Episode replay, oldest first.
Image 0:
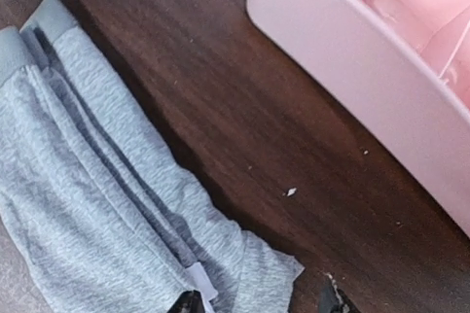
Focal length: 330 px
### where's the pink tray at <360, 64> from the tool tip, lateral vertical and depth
1.9in right, 2.2in up, 3.5in forward

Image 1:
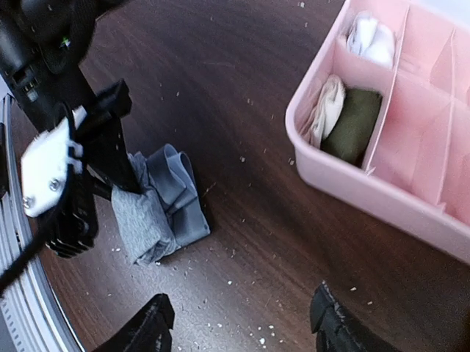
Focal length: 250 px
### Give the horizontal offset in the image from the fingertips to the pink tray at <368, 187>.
3.2in right

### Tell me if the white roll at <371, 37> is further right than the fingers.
yes

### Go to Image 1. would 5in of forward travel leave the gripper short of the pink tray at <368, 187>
no

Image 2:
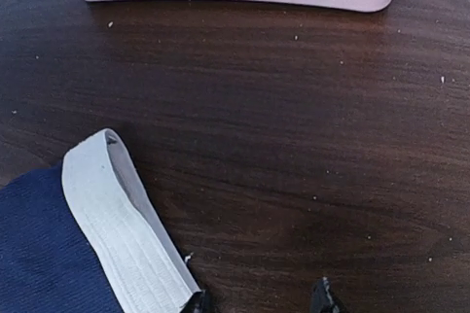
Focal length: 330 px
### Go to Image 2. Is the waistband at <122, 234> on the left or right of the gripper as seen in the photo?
left

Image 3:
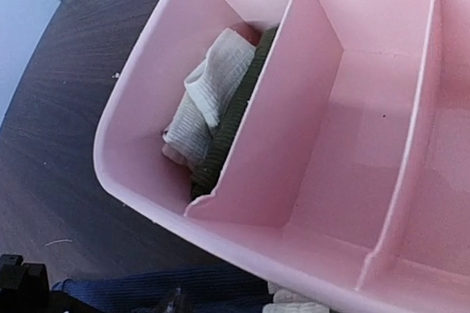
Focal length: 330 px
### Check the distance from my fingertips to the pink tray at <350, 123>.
4.1in

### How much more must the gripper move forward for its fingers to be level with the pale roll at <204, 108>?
3.3in

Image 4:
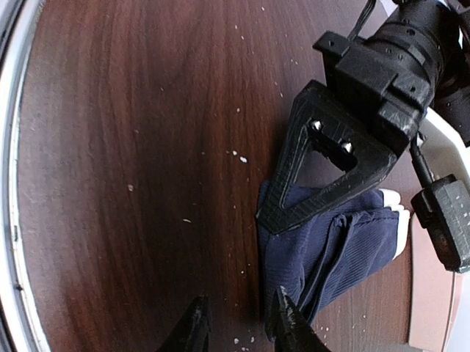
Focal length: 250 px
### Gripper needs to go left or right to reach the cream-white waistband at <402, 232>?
right

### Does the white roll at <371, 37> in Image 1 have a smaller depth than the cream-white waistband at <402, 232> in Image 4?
yes

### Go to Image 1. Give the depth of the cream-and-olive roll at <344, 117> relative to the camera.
7.4in

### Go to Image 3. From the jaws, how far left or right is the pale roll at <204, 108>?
1.0in left

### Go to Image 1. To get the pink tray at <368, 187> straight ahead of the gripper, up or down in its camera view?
up

